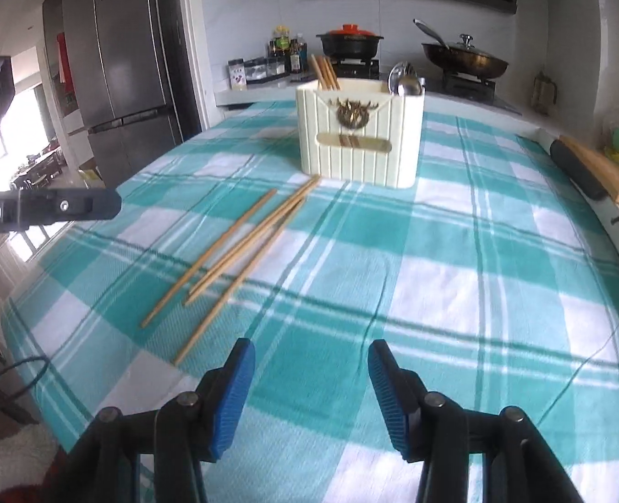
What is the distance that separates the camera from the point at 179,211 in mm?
347

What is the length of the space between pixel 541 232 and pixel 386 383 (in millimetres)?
340

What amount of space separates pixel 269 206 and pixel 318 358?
204 mm

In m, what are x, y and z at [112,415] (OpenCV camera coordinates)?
(-0.061, 0.049, 0.060)

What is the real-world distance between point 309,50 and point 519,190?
1209 millimetres

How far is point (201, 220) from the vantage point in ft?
1.069

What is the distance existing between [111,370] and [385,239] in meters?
0.281

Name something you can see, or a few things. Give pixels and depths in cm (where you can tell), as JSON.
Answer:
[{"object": "fridge", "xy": [123, 58]}, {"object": "cream utensil holder", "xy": [361, 132], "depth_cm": 31.6}]

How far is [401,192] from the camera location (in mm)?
343

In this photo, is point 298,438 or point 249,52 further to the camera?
point 249,52

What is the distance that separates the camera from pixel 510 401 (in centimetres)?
13.9

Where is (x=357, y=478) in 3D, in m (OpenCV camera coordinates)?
(0.027, 0.127, 0.118)

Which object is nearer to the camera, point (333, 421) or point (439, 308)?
point (333, 421)

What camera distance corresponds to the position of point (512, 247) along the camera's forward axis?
255mm

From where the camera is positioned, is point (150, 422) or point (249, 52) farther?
point (249, 52)

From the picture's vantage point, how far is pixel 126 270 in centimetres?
26.6

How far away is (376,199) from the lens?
0.334 m

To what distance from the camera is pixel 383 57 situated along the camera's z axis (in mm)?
1032
